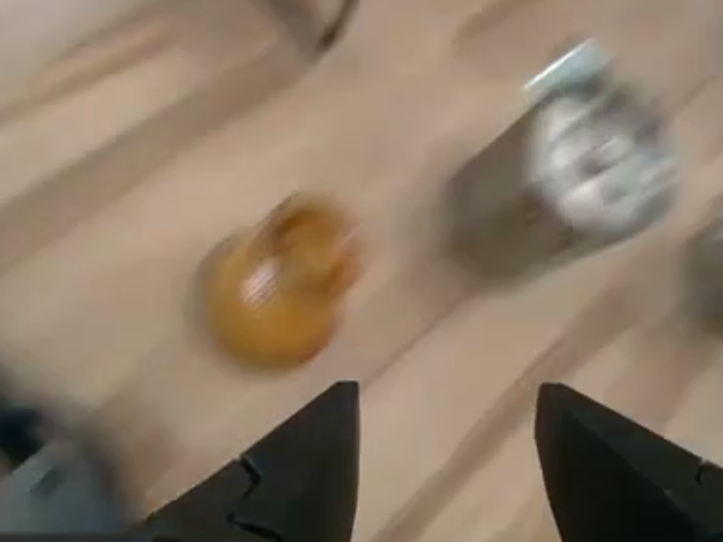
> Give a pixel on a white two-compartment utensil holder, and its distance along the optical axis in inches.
I can't answer that: there isn't a white two-compartment utensil holder in the photo.
> Depth of the point at (704,38) from the viewer? Reply in plain English.
About 13.6 inches.
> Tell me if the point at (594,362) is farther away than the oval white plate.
I can't see the oval white plate here.
